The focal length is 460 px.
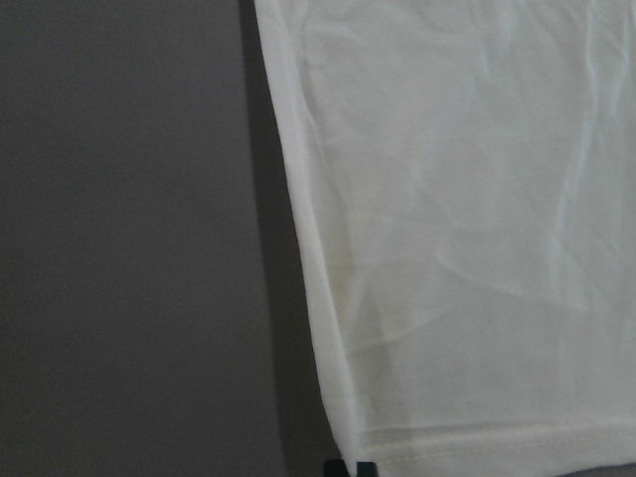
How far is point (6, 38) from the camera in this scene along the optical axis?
17.4cm

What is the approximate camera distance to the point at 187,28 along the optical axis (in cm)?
18.5

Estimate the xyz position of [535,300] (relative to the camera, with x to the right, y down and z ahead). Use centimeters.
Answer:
(9.2, 2.5, 19.6)

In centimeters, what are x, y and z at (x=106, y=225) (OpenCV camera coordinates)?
(-7.9, -0.6, 17.3)

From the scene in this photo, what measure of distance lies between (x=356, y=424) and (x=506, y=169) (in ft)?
0.41

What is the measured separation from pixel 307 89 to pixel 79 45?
9.0cm

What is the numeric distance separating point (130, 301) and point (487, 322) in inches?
5.56

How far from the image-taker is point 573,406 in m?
0.19

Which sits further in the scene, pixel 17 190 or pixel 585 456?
pixel 585 456

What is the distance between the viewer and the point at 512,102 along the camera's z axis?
203mm

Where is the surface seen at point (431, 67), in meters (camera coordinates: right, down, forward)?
(0.049, -0.075, 0.199)

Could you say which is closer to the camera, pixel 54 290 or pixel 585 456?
pixel 54 290

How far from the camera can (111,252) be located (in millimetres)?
172

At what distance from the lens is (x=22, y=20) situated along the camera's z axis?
0.18 metres

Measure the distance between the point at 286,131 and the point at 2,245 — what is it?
11.3 centimetres

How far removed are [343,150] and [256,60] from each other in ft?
0.17

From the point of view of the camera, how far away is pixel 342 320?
0.18 metres

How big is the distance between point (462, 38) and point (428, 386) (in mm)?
149

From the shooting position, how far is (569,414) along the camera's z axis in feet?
0.63

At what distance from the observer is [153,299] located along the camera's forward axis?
172 mm

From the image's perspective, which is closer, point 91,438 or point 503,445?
point 91,438
